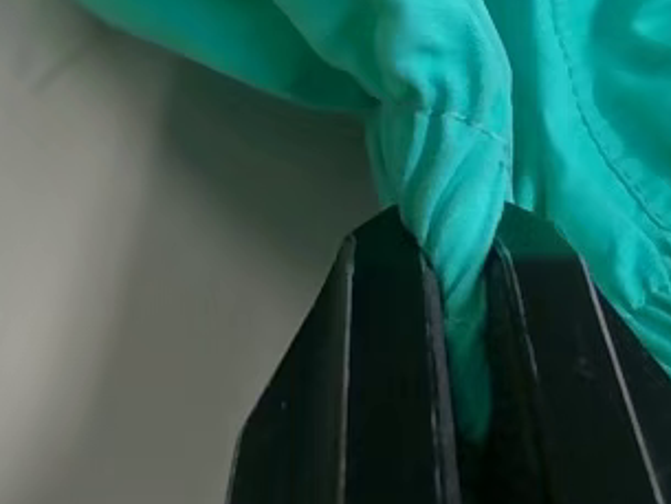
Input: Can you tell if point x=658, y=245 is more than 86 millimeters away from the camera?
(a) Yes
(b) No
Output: (a) Yes
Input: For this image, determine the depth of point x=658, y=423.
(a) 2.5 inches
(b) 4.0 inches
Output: (a) 2.5 inches
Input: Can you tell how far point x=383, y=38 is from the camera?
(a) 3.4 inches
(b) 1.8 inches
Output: (a) 3.4 inches
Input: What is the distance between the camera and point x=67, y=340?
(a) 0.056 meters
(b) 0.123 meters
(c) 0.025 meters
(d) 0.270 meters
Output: (b) 0.123 meters
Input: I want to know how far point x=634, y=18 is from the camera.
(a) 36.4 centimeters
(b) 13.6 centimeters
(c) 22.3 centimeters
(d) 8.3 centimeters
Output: (b) 13.6 centimeters
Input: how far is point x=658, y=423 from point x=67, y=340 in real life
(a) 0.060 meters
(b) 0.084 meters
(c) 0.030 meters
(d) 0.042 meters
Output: (b) 0.084 meters
